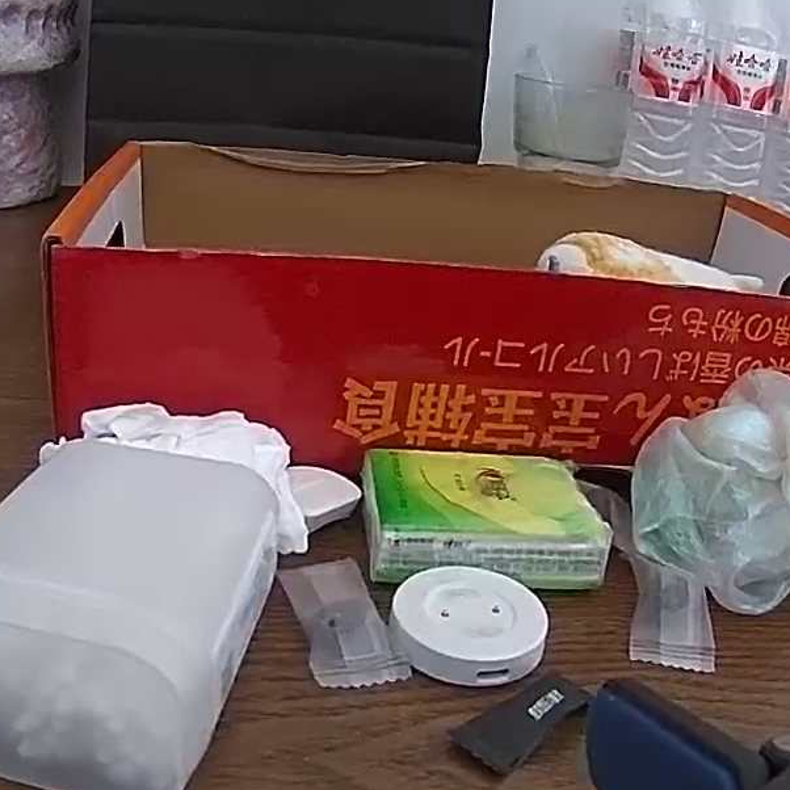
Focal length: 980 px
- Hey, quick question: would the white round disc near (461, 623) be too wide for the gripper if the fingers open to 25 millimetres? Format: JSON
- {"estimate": true}
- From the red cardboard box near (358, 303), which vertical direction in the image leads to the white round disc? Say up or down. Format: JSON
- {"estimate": "down"}
